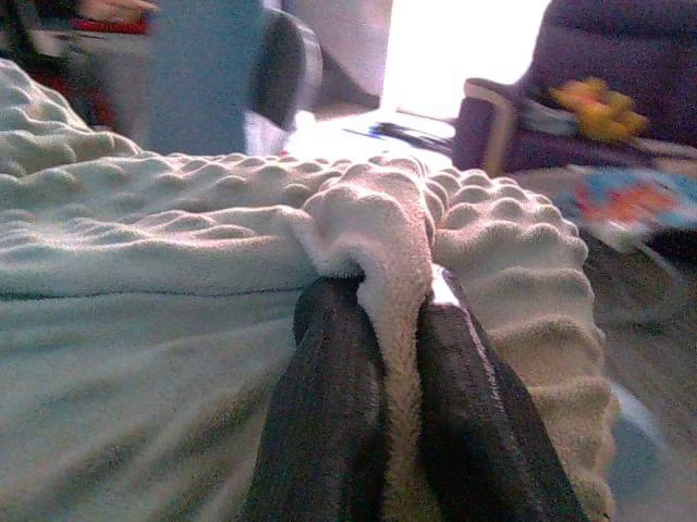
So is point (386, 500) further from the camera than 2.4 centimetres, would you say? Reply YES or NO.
YES

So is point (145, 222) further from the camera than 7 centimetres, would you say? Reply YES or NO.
YES

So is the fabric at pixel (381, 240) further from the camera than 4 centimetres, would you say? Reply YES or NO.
YES

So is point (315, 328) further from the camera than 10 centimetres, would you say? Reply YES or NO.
NO

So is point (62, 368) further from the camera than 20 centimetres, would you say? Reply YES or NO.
NO

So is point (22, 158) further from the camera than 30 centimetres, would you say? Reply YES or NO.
NO

